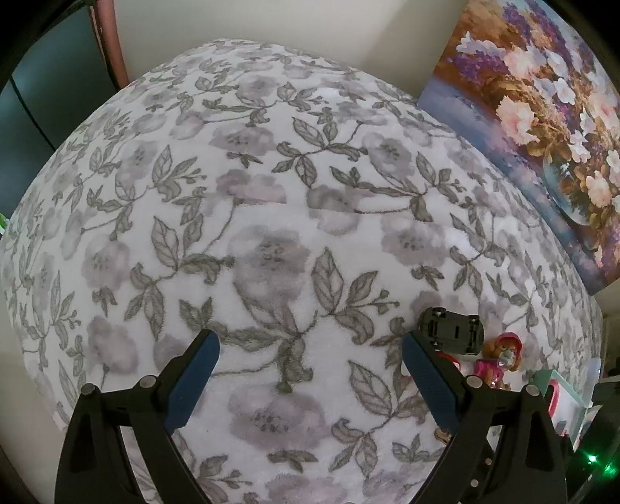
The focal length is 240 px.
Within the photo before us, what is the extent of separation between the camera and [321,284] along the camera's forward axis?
0.617ft

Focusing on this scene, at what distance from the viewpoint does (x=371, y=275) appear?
0.641 ft

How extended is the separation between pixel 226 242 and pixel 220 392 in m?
0.121

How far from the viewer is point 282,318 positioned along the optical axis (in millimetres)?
176

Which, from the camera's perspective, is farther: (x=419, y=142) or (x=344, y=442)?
(x=419, y=142)

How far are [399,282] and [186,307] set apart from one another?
17.9cm

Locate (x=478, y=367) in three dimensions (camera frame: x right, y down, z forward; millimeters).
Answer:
(145, 86, 152)

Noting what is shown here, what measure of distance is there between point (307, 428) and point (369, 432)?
0.051 m

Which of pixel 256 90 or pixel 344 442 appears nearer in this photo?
pixel 344 442

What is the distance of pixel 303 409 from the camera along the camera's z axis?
156 millimetres

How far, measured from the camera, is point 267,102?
0.255 metres

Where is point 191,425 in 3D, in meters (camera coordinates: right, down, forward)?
(-0.092, 0.125, 0.139)

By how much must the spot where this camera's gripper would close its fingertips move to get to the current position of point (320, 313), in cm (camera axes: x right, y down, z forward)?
(0.9, 0.1, 5.1)

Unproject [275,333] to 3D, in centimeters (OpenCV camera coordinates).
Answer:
(-2.5, 5.0, 17.2)

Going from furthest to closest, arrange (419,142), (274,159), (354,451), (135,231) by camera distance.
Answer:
(419,142) > (274,159) > (135,231) > (354,451)

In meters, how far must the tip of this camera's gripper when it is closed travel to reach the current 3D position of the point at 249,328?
0.061

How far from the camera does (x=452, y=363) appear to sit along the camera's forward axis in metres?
0.077

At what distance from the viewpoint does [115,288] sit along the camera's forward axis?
0.535ft

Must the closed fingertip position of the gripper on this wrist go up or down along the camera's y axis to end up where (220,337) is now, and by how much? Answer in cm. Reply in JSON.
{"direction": "down", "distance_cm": 1.9}

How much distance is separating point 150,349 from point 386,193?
10.24 inches

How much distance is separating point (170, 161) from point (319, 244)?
0.187 metres

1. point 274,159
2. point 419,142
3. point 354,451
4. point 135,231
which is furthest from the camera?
point 419,142

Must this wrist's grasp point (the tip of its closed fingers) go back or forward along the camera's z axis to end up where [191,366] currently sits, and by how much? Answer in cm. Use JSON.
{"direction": "back", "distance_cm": 5.0}

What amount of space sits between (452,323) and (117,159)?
15.93 inches

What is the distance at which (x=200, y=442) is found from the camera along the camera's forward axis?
135 mm

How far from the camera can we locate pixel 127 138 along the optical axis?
0.716 ft

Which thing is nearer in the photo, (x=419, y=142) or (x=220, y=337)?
(x=220, y=337)
